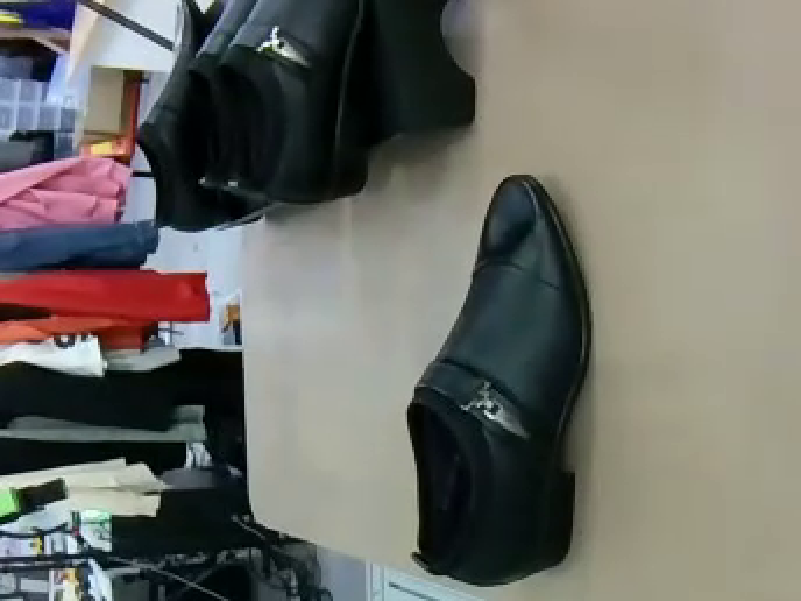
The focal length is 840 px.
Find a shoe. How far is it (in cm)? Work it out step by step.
Position in the image: (499, 392)
Opposite edges: (478, 583), (519, 175)
Size in the image = √((519 - 478)² + (583 - 175)²) = 410 px
True size ≈ 27.5 cm
Depth = focal length × true size / size in the image = 840 × 27.5 / 410 = 56.3 cm
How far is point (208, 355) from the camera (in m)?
2.229
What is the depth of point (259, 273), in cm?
104.3
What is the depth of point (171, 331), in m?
2.354
